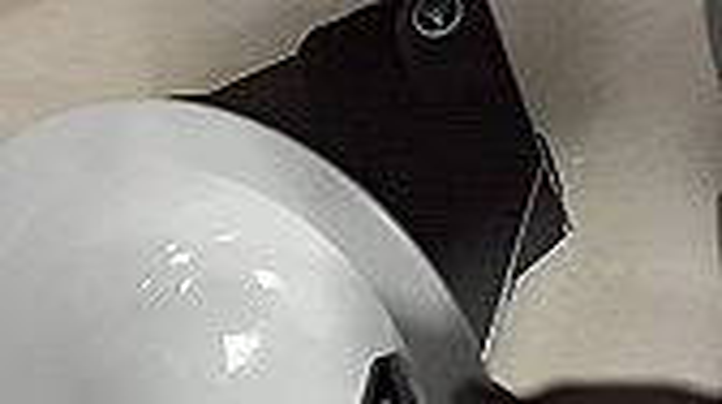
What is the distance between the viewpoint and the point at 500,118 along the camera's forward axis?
1.259 ft

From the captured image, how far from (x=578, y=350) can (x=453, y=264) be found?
0.395 m

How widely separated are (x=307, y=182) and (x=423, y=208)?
0.880ft

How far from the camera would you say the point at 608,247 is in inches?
23.58

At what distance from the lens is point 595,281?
0.611 metres

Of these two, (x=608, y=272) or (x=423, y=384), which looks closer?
(x=423, y=384)

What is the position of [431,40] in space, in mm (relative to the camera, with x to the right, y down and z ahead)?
(78, -175, 421)

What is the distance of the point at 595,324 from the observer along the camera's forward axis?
609 mm

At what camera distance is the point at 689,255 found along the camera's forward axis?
0.578 m

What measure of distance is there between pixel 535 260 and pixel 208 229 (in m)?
0.362

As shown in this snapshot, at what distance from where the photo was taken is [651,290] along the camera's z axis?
23.25 inches

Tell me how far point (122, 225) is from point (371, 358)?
118mm

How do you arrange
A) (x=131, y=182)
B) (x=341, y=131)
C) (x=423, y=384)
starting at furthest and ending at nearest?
1. (x=341, y=131)
2. (x=131, y=182)
3. (x=423, y=384)

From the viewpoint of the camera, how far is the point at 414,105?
0.416 meters

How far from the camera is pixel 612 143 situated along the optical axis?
492 millimetres

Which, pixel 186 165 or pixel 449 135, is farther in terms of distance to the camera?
pixel 449 135

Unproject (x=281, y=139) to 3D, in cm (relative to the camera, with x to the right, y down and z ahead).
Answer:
(-2.6, -2.1, 13.1)
